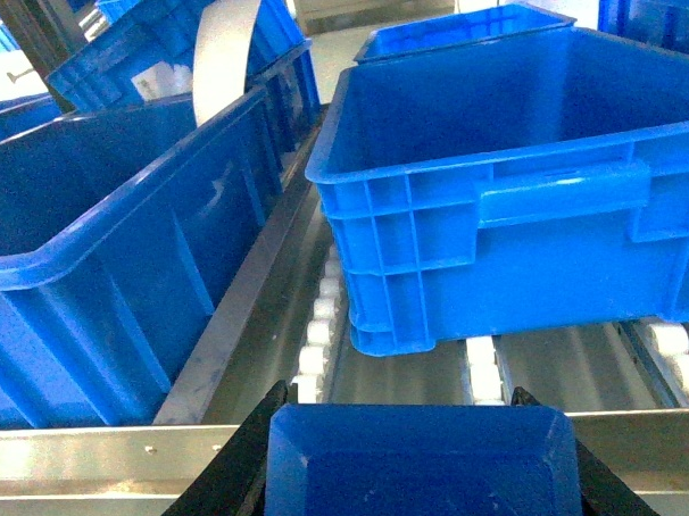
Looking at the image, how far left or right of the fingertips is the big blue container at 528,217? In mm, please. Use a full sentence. I need to move sideways to line up with the big blue container at 528,217, and the move is 94 millimeters to the right.
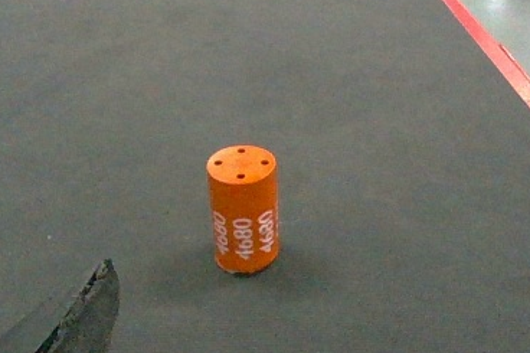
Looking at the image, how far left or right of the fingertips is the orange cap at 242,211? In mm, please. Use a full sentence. I need to move sideways to line up with the orange cap at 242,211, and the move is 52 millimeters to the left.
